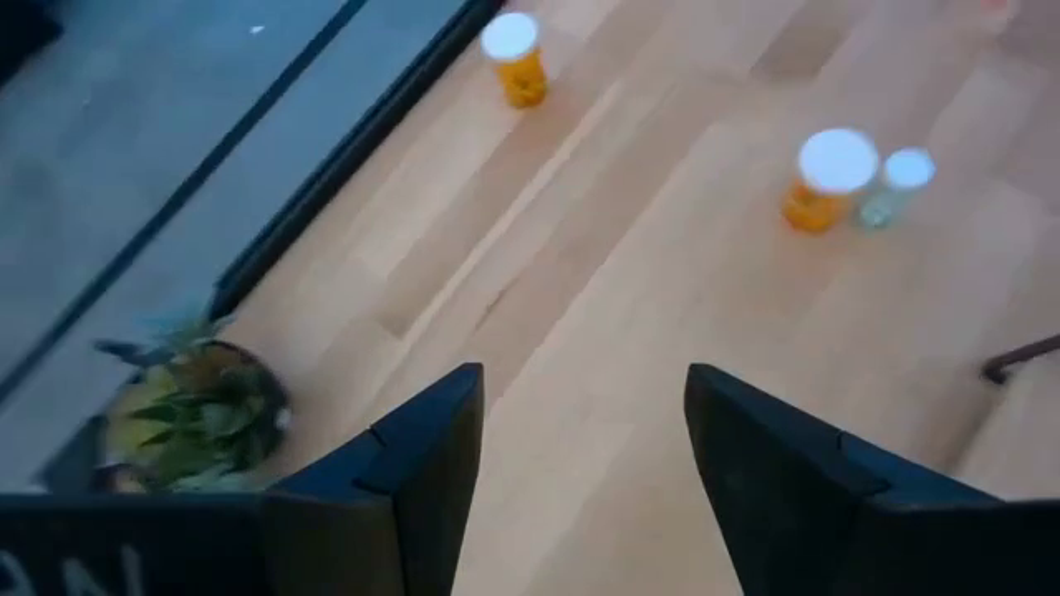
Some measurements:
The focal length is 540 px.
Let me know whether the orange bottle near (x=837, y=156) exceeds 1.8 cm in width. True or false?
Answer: true
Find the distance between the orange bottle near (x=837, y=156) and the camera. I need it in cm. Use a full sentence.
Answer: Along the camera's viewing axis, the orange bottle near (x=837, y=156) is 33.7 cm out.
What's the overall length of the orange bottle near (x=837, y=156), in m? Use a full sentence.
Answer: The longest measurement of the orange bottle near (x=837, y=156) is around 0.074 m.
